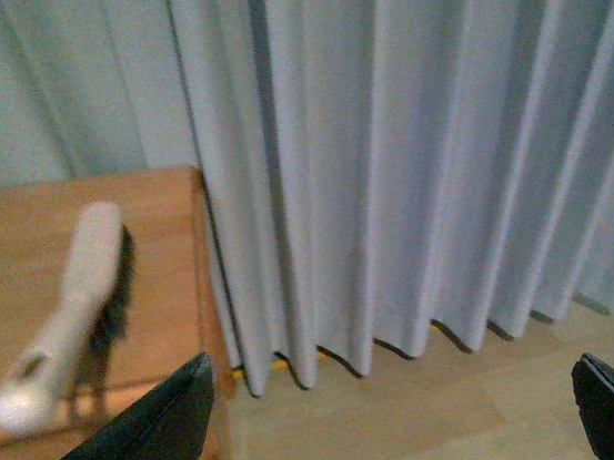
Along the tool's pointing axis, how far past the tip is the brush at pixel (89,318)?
0.151 m
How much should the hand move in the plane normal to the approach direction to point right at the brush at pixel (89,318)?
0.178 m left, then 0.097 m down
